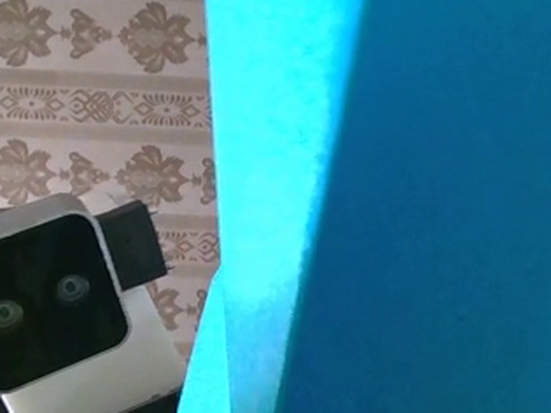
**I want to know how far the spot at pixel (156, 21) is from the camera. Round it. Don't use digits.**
Sixty-seven centimetres.

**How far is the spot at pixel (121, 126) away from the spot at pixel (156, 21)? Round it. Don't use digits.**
Eleven centimetres.

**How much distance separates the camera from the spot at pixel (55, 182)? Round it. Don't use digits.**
Sixty-nine centimetres.

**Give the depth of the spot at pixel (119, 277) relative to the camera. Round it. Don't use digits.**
Nineteen centimetres.

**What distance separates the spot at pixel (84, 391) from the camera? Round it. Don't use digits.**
Nineteen centimetres.

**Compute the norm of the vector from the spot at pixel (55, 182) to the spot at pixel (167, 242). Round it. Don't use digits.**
Thirteen centimetres.

